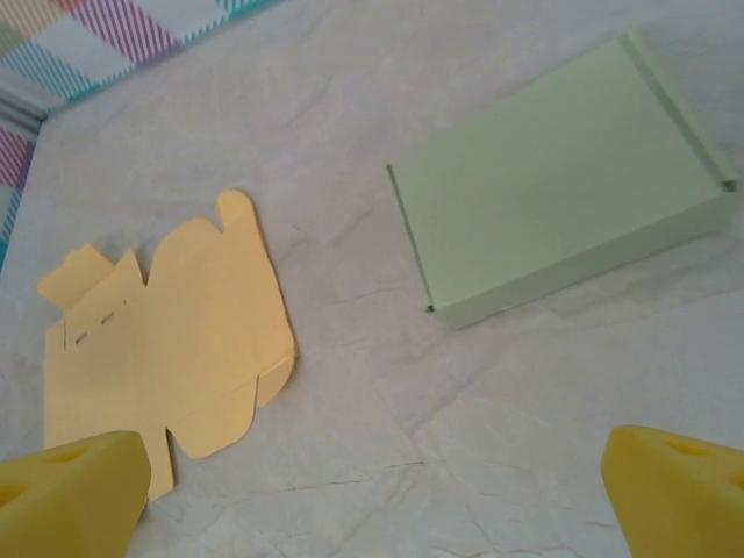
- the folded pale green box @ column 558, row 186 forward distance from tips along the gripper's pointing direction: 160 millimetres.
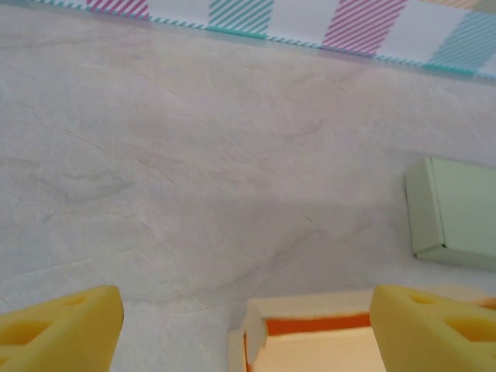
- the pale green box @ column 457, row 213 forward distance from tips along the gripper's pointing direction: 192 millimetres.
